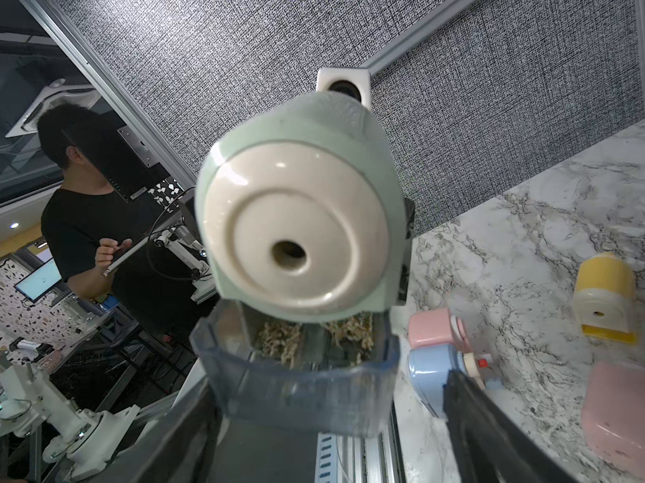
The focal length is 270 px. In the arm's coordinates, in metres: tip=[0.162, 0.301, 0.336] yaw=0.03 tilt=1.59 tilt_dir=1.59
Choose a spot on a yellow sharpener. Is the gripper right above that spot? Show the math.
Yellow sharpener: pixel (606, 297)
Going straight down, the gripper lands at: (337, 388)
Error right in the picture ≈ 0.201 m
Error up in the picture ≈ 0.176 m
Picture right, in the arm's axes = (cos(yaw), sin(yaw)) = (cos(0.03), sin(0.03)) = (1.000, 0.030)
Picture up, in the arm's axes = (-sin(yaw), cos(yaw)) = (-0.030, 1.000)
Move = error right × picture right + error up × picture up = 0.201 × (1.000, 0.030) + 0.176 × (-0.030, 1.000) = (0.196, 0.182) m
New position = tip + move = (0.162, 0.301) + (0.196, 0.182) = (0.358, 0.483) m
Length of the move = √(0.196² + 0.182²) = 0.267 m
Lined up (within 0.02 m)? 0.267 ≥ 0.02, so no
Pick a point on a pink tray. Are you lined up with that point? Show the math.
Pink tray: pixel (628, 417)
Going straight down, the gripper lands at: (337, 388)
Error right in the picture ≈ 0.136 m
Error up in the picture ≈ 0.080 m, after correcting for the viewing angle (in raw pixels, the point is below the landing spot)
Picture right, in the arm's axes = (cos(yaw), sin(yaw)) = (cos(0.03), sin(0.03)) = (1.000, 0.030)
Picture up, in the arm's axes = (-sin(yaw), cos(yaw)) = (-0.030, 1.000)
Move = error right × picture right + error up × picture up = 0.136 × (1.000, 0.030) + 0.080 × (-0.030, 1.000) = (0.134, 0.084) m
New position = tip + move = (0.162, 0.301) + (0.134, 0.084) = (0.296, 0.385) m
Length of the move = √(0.134² + 0.084²) = 0.158 m
Lined up (within 0.02 m)? 0.158 ≥ 0.02, so no
